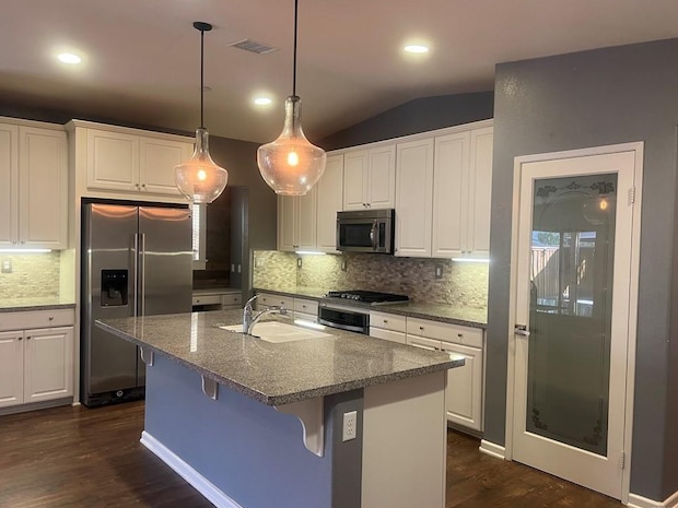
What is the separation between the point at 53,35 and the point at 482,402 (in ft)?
12.5

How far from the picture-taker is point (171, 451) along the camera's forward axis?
341 centimetres

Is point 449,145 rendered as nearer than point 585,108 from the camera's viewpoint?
No

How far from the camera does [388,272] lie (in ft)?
17.5

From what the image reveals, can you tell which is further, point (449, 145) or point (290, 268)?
point (290, 268)

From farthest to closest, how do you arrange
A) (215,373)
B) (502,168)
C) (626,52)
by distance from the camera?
(502,168) → (626,52) → (215,373)

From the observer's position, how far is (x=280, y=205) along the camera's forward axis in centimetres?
624

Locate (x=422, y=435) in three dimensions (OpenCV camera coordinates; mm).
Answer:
(399, 865, 2478)

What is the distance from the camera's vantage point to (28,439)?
3.77 metres

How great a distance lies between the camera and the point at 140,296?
15.5 feet

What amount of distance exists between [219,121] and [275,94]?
1061 millimetres

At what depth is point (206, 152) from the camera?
10.4ft

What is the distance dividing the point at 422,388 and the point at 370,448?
396 mm

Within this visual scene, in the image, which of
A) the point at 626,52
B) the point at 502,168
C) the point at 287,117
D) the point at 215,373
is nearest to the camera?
the point at 215,373

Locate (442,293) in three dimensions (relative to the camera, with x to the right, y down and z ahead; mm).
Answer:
(951, 363, 4794)

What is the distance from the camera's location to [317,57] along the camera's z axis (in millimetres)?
3603

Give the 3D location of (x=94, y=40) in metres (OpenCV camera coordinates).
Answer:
(-1.57, -1.37, 3.34)

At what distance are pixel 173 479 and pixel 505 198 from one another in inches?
111

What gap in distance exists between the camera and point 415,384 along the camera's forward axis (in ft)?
8.00

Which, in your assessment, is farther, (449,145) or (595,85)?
(449,145)

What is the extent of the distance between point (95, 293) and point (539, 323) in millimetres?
3599

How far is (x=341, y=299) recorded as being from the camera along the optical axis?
4.92 meters

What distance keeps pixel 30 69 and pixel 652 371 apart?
181 inches
